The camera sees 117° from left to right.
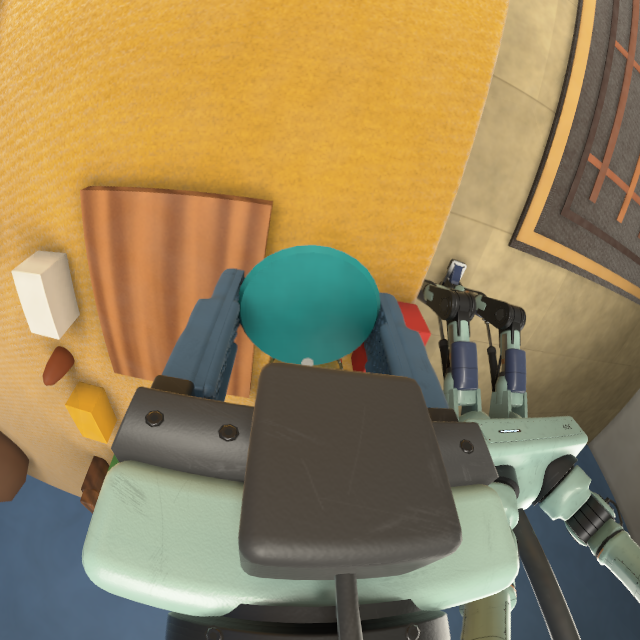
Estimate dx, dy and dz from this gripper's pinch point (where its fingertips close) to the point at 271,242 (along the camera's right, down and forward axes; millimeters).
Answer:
(-45, -74, 166)

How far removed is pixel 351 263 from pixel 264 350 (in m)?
0.06

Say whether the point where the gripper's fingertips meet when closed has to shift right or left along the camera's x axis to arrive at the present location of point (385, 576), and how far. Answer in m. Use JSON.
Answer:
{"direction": "right", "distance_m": 0.018}

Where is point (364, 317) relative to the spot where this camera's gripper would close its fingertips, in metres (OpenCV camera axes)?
(0.027, 0.007, -0.016)

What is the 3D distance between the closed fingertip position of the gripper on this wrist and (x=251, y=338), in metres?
0.03

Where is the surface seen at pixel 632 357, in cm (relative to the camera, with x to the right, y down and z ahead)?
(252.7, 30.3, 162.1)

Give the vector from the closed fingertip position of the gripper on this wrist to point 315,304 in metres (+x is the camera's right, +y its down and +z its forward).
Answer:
(0.005, 0.002, -0.023)

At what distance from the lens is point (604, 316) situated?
1.35m

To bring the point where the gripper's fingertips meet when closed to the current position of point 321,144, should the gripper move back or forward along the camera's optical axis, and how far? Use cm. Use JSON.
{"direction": "forward", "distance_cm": 10.8}

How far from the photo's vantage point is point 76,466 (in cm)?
67.6

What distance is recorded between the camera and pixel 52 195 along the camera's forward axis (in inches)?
10.34

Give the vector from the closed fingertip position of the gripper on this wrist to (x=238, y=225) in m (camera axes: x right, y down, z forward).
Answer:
(-0.074, -0.085, 0.135)

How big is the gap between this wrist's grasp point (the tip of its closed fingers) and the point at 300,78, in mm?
223

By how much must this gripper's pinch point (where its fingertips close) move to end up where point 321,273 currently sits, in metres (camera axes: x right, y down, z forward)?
(0.007, -0.011, -0.031)

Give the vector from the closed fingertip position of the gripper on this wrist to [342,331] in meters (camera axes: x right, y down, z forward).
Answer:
(0.017, 0.014, -0.012)

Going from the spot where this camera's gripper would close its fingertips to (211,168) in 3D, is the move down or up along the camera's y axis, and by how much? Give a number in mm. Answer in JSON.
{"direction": "up", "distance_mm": 142}

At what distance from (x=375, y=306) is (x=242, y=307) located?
5.9 centimetres

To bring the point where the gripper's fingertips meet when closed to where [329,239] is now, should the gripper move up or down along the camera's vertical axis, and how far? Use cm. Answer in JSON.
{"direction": "up", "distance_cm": 7.7}

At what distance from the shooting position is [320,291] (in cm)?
13.2

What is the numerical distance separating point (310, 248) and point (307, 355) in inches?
2.19
